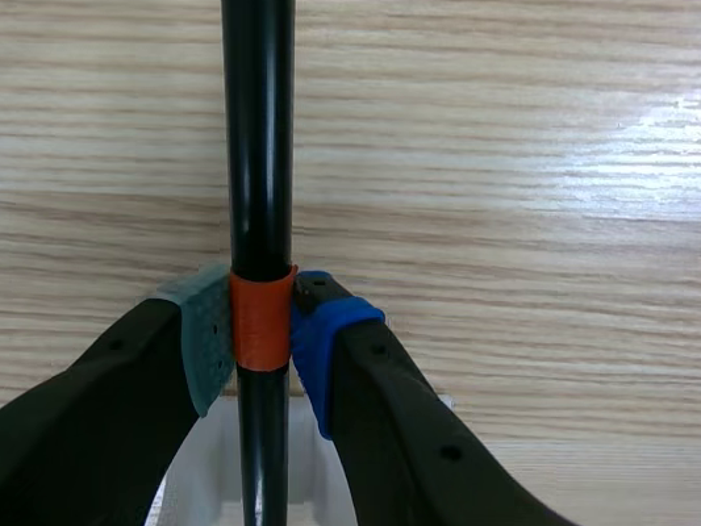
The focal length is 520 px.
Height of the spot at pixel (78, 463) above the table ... 8 cm
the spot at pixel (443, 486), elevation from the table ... 9 cm
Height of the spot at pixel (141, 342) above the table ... 5 cm
